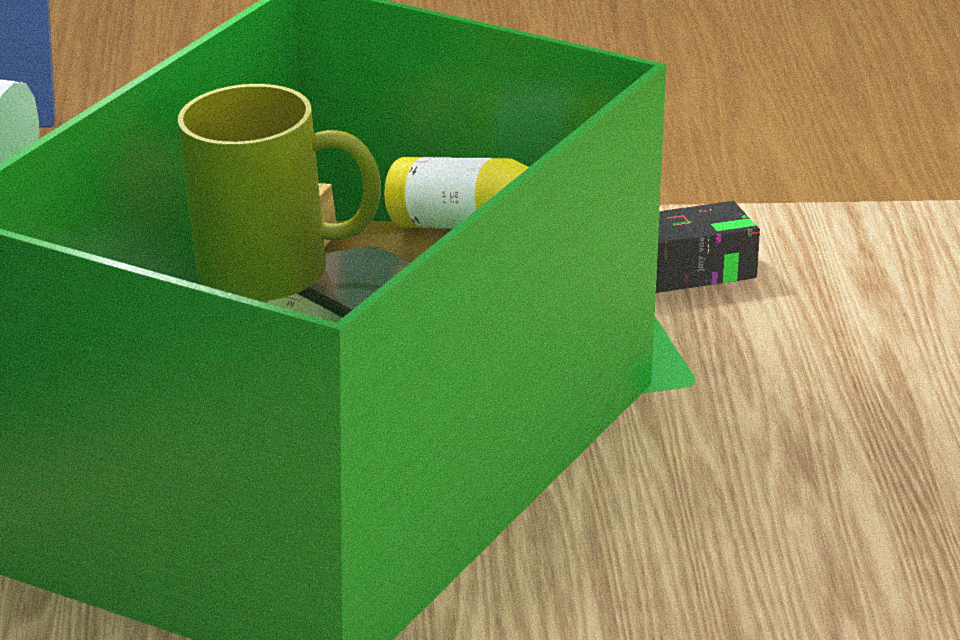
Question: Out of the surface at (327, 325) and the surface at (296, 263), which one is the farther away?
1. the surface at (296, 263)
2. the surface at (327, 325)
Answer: 1.

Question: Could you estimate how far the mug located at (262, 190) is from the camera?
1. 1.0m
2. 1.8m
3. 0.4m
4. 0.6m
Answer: 2.

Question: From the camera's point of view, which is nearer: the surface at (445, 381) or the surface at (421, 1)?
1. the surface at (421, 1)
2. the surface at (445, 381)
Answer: 2.

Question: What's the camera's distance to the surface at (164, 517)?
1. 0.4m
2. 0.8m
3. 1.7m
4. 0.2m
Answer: 3.

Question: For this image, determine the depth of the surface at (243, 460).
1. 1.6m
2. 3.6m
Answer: 1.

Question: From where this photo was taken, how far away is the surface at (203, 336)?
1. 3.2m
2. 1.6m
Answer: 2.

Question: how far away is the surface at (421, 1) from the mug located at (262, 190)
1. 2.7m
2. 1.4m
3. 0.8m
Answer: 1.

